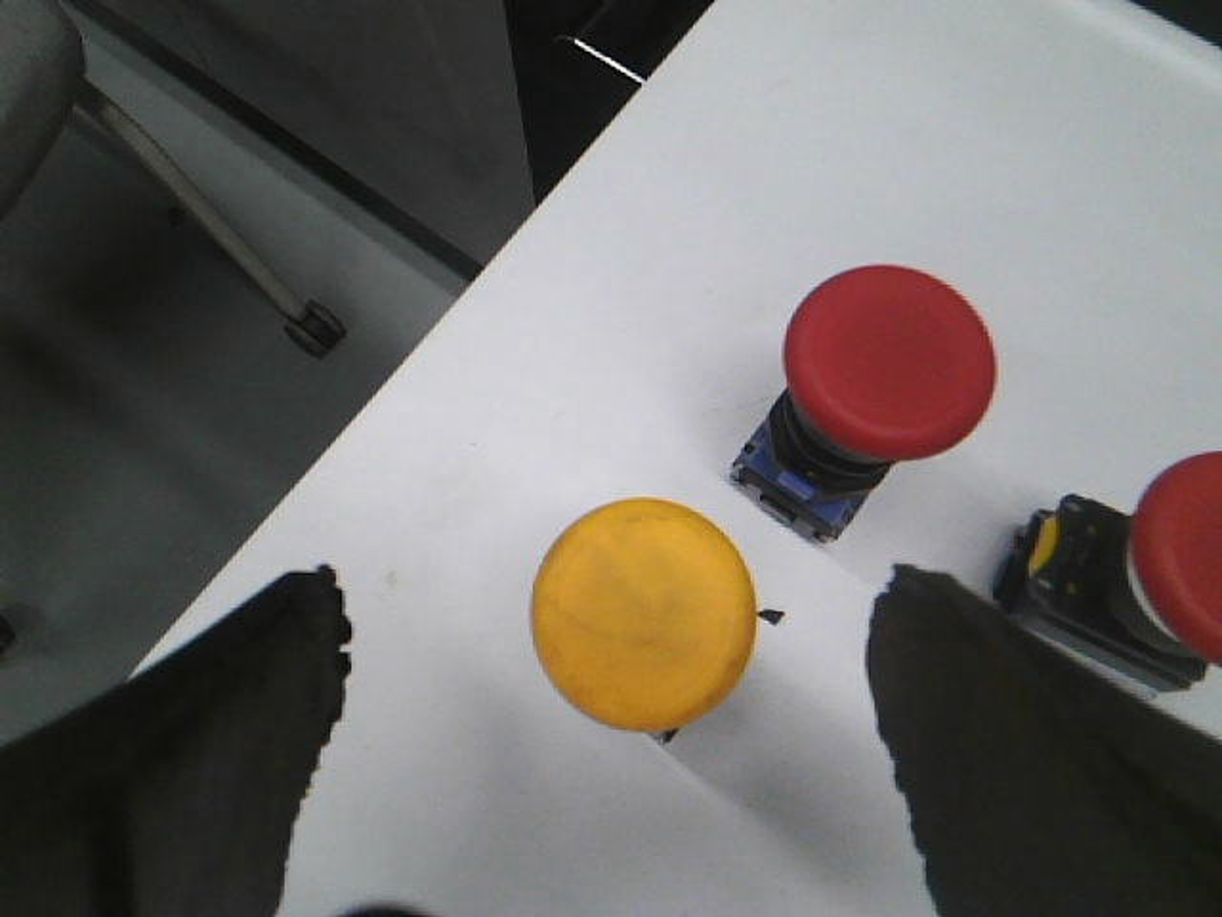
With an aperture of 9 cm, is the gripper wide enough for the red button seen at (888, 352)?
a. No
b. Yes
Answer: b
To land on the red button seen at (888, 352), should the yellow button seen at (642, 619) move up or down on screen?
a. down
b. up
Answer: b
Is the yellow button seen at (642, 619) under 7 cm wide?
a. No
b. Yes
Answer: b
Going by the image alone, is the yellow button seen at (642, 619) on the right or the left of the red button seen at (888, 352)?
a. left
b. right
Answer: a
